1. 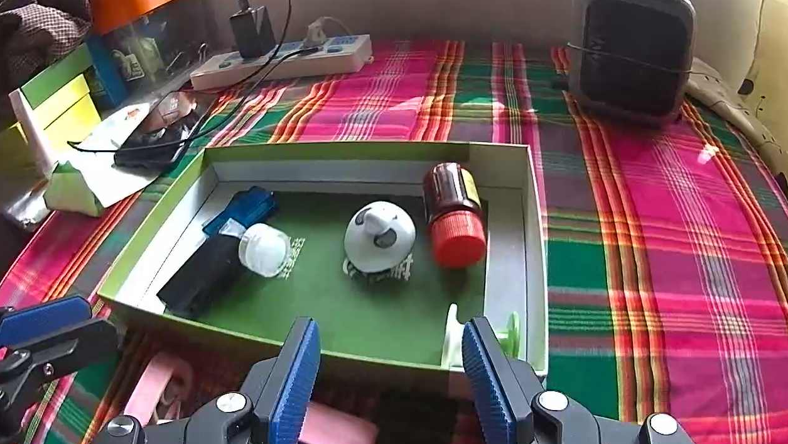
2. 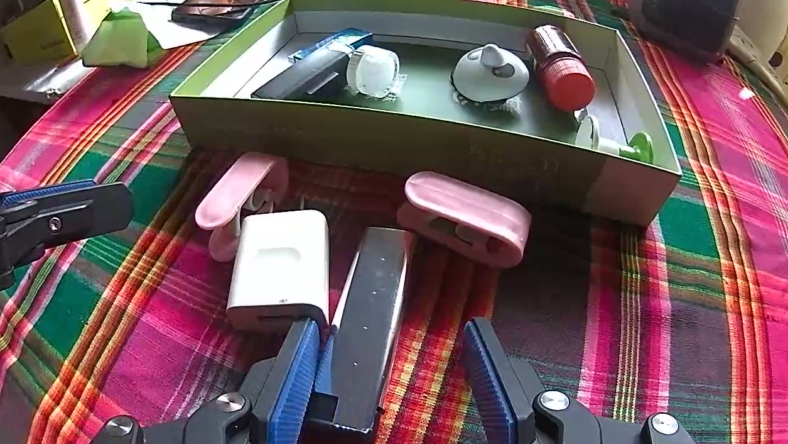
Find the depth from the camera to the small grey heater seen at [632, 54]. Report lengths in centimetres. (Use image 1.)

Approx. 25.6 centimetres.

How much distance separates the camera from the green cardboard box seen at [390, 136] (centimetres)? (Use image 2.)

Approx. 15.1 centimetres.

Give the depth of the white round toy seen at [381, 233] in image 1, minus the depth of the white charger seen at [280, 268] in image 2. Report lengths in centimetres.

8.4 centimetres.

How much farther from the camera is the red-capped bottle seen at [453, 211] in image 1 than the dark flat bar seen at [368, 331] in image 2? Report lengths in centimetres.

8.1 centimetres.

